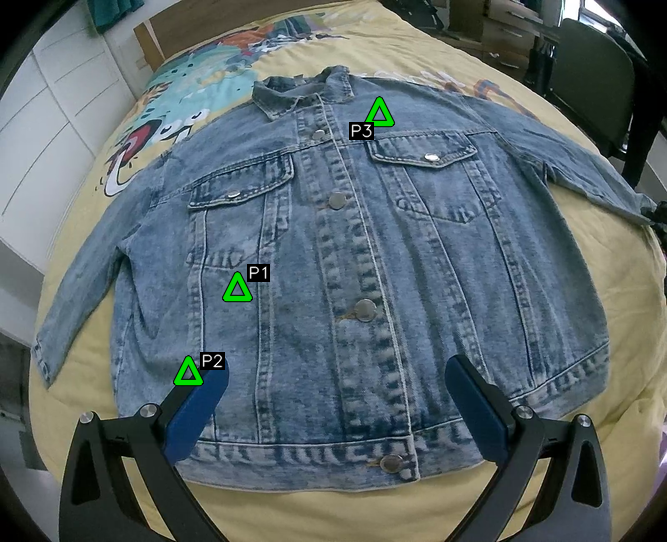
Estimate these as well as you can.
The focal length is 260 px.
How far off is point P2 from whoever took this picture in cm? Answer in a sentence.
The photo places point P2 at a depth of 18.7 centimetres.

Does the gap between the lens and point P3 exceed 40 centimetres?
nope

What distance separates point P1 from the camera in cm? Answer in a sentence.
From the viewpoint of this photo, point P1 is 21.4 centimetres away.

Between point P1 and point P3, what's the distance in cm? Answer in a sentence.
Going straight from point P1 to point P3 covers 29.7 centimetres.

